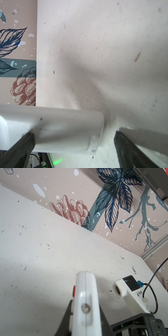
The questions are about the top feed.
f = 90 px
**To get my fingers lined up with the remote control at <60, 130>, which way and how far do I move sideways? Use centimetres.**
Just about 1.4 cm left.

